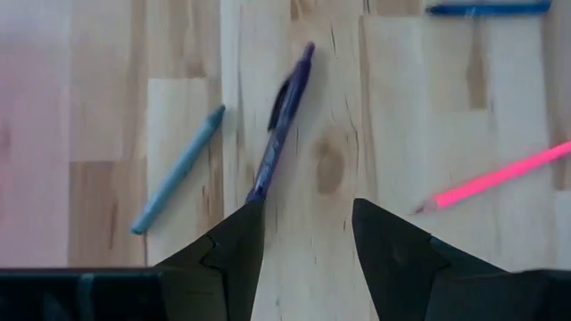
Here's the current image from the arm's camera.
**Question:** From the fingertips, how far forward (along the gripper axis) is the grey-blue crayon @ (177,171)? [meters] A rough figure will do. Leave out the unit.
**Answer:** 0.06

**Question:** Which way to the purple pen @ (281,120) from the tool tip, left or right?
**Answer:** left

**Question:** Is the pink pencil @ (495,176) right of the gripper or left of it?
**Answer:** right

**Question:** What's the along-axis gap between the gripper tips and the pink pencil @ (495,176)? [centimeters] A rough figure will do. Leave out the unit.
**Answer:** 8

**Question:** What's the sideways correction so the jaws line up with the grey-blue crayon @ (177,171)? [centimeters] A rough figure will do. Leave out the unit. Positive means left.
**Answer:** 8

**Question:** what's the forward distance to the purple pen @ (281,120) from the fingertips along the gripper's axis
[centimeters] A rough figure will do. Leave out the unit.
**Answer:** 8

